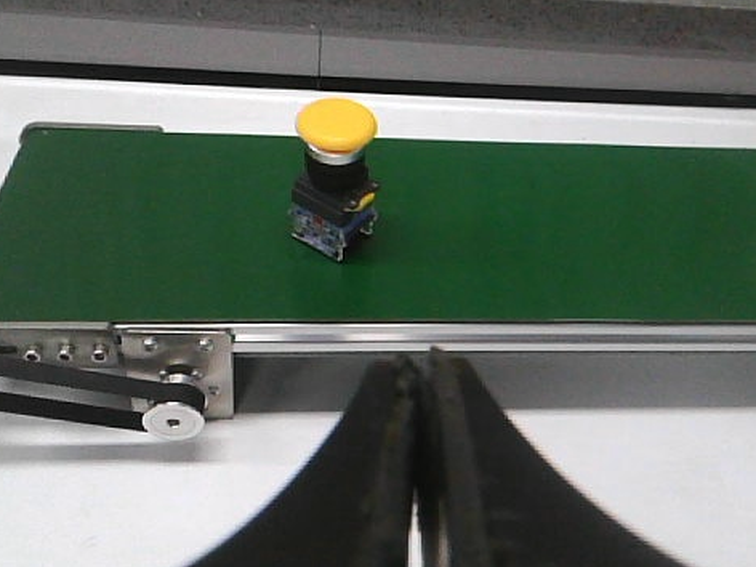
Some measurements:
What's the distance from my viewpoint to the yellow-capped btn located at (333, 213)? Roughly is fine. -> approx. 15 inches
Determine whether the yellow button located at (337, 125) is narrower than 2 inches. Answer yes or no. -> yes
